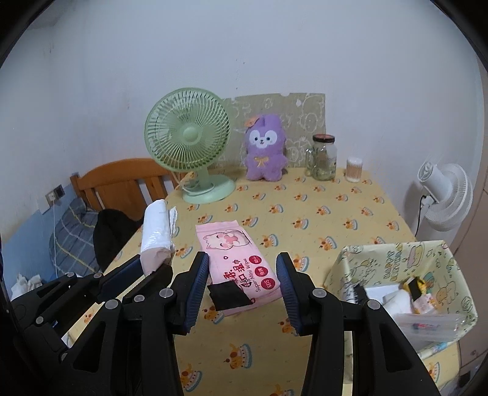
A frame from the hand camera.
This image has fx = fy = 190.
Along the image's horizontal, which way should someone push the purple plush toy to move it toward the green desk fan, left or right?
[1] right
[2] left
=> [2]
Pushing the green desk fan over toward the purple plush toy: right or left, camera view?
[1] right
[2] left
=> [1]
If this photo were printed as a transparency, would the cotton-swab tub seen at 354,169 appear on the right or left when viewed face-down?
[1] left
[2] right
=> [1]
